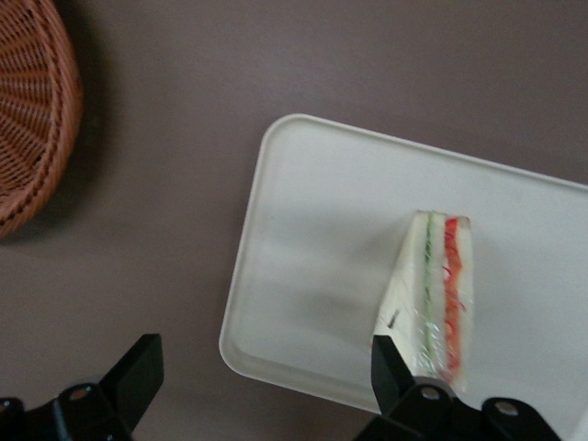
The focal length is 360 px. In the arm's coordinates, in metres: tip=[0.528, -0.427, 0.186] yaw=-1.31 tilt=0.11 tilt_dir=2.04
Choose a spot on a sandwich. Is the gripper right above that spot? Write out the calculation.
Sandwich: at (432, 294)
Where the gripper would land: (303, 244)
Gap right in the image ≈ 0.098 m
Gap up in the image ≈ -0.015 m
Image right, in the arm's axes = (cos(yaw), sin(yaw)) = (cos(-1.31), sin(-1.31)) = (0.258, -0.966)
Image up, in the arm's axes = (-sin(yaw), cos(yaw)) = (0.966, 0.258)
Move = gap right × image right + gap up × image up = 0.098 × (0.258, -0.966) + (-0.015) × (0.966, 0.258) = (0.011, -0.099) m
New position = tip + move = (0.528, -0.427) + (0.011, -0.099) = (0.539, -0.526) m
Length of the move = √(0.011² + (-0.099)²) = 0.100 m
Lined up (within 0.02 m)? 0.100 ≥ 0.02, so no
